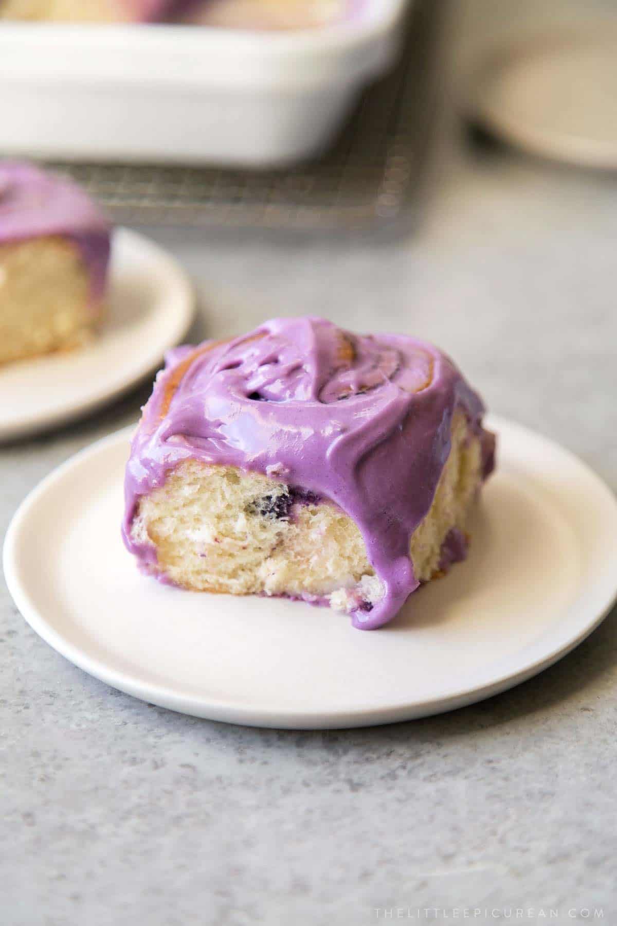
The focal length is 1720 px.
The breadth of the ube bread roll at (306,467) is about 7.7 centimeters.
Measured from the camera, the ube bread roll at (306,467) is 45.4 centimeters away.
